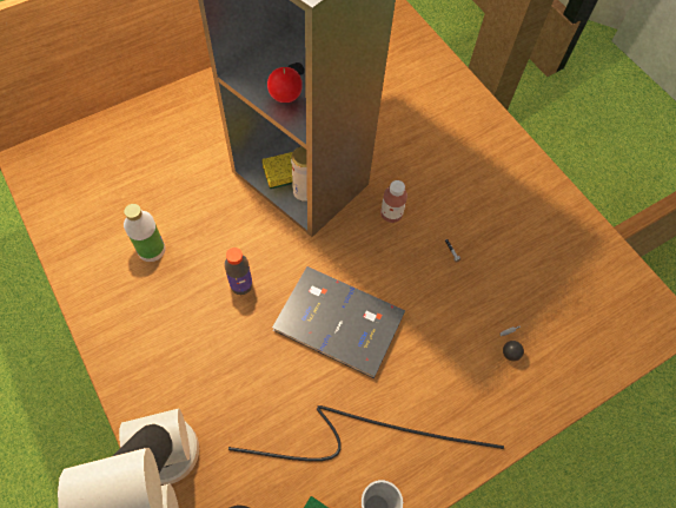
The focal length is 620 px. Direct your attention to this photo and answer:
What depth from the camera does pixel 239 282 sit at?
119.6cm

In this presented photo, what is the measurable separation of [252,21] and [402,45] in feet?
1.976

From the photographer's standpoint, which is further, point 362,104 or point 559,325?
point 559,325

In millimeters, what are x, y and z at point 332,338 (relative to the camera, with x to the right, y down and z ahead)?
(-10, 165, 1196)

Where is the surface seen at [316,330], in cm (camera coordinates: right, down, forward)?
(-4.3, 15.0, 120.3)

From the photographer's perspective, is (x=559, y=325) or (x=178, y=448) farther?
(x=559, y=325)

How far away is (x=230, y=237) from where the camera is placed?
4.298 ft

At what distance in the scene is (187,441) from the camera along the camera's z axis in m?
1.049

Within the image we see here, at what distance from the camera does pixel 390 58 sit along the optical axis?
1.566 metres

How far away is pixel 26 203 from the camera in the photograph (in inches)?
52.35

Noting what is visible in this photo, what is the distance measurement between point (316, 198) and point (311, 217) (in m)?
0.060

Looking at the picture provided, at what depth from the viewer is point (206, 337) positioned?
1205 mm

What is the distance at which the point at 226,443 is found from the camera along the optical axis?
1113mm

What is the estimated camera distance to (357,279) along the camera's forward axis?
127.5 cm

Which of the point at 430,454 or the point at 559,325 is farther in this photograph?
the point at 559,325

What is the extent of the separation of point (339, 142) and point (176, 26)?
1.787 feet

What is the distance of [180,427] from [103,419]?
1.096 m

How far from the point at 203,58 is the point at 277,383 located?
82.0 centimetres

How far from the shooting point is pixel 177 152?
1.407 metres

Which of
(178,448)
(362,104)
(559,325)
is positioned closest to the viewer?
(178,448)

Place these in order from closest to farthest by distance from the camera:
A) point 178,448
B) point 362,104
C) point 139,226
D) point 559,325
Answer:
point 178,448
point 362,104
point 139,226
point 559,325

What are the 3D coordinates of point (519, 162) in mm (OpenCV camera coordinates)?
(421, -212, 1431)

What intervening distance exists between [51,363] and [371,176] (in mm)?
1325
